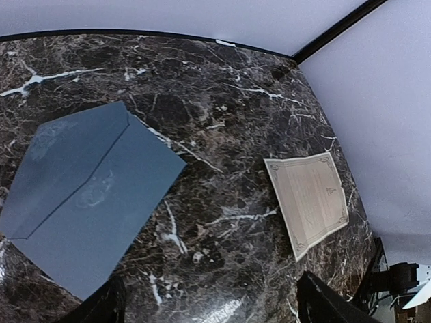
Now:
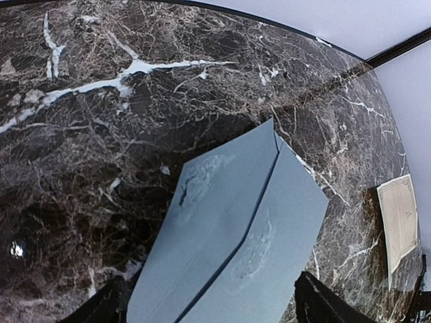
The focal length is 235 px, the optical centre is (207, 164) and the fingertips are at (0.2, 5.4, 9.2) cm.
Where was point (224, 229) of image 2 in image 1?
[73, 171]
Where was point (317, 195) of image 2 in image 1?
[168, 158]
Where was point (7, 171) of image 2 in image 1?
out of view
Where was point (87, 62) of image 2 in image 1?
[7, 79]
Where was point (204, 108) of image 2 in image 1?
[72, 99]
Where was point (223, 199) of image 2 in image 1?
[71, 149]
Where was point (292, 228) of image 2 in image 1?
[136, 178]
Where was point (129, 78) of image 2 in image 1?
[28, 86]
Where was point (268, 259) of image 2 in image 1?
[107, 197]
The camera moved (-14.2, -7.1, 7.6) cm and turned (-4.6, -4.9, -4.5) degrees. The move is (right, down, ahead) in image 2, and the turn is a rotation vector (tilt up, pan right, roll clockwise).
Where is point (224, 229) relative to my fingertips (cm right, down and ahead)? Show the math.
In image 1: (73, 171)
Lens distortion: too large to triangulate
Estimated depth ≈ 17.2 cm
Right of the camera ≈ 1.3 cm
Down from the camera ≈ 4.9 cm
Offset = (right, down, depth) − fingertips = (1.3, 4.9, 17.2) − (0.2, 5.4, 9.2) = (1.1, -0.5, 8.0) cm
If I closed now, would that point be between the fingertips? no
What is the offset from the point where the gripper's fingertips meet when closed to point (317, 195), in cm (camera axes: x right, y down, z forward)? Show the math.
In image 1: (168, 158)
Lens distortion: too large to triangulate
Estimated depth ≈ 23.6 cm
Right of the camera ≈ 12.0 cm
Down from the camera ≈ 3.4 cm
Offset = (right, down, depth) − fingertips = (12.0, 3.4, 23.6) − (0.2, 5.4, 9.2) = (11.8, -2.0, 14.4) cm
If I closed now, would that point be between the fingertips? no
